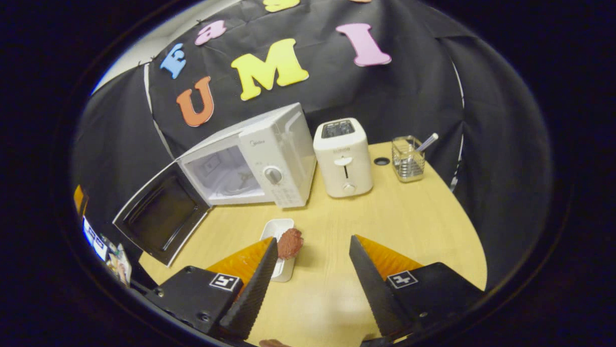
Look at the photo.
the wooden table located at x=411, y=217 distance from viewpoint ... 28.8 centimeters
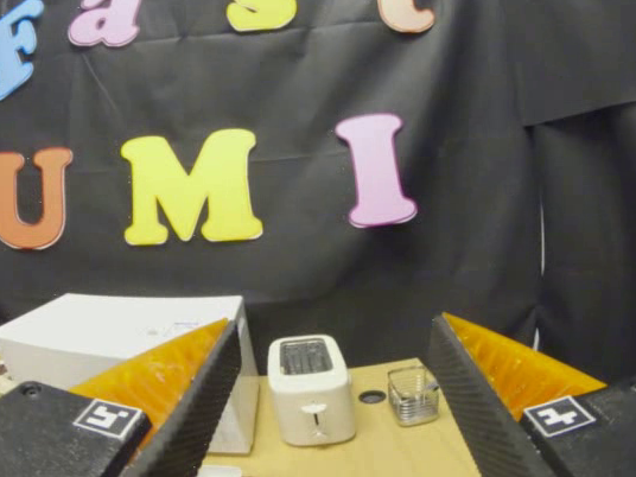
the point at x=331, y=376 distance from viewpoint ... 57.8 centimeters
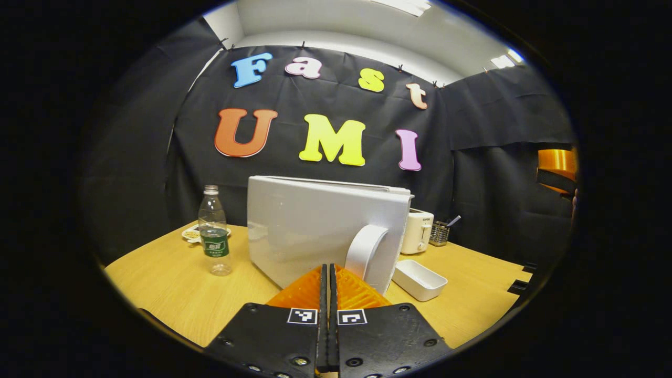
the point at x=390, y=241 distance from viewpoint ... 13.6 centimeters
